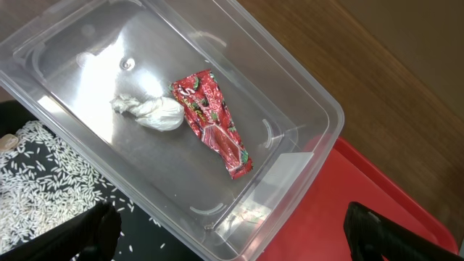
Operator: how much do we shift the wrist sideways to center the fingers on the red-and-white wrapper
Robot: left 2.2 centimeters
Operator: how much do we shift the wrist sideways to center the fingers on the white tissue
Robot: left 8.8 centimeters
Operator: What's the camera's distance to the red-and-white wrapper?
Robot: 28.4 centimeters
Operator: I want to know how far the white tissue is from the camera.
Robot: 24.7 centimeters
